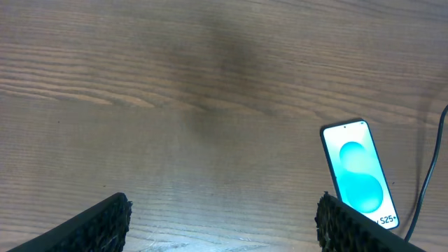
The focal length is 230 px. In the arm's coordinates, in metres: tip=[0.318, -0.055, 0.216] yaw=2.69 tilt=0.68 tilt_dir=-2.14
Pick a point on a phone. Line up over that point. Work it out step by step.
Phone: at (358, 177)
Where the gripper would land: (208, 186)
Gap right in the picture ~ 0.213 m
Gap up in the picture ~ 0.014 m
Picture right, in the arm's axes = (cos(yaw), sin(yaw)) = (cos(2.69), sin(2.69)) = (-0.900, 0.436)
Picture up, in the arm's axes = (-sin(yaw), cos(yaw)) = (-0.436, -0.900)
Move = gap right * picture right + gap up * picture up = 0.213 * (-0.900, 0.436) + 0.014 * (-0.436, -0.900) = (-0.198, 0.080) m
Goal = tip + move = (0.318, -0.055) + (-0.198, 0.080) = (0.120, 0.025) m
Length of the move = sqrt((-0.198)**2 + 0.080**2) = 0.214 m
Lined up already (within 0.02 m)? 0.214 >= 0.02, so no
